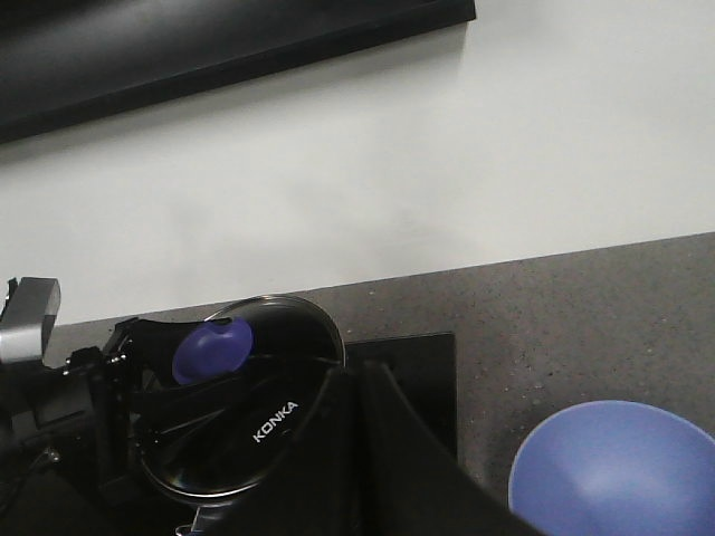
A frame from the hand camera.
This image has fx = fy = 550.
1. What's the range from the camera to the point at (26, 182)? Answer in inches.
about 25.4 inches
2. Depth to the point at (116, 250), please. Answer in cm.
about 70.7 centimeters
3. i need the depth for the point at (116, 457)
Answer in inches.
about 13.6 inches
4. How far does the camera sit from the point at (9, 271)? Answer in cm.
about 75.6 centimeters
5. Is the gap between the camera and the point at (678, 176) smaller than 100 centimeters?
yep
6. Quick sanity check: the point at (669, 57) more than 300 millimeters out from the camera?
yep
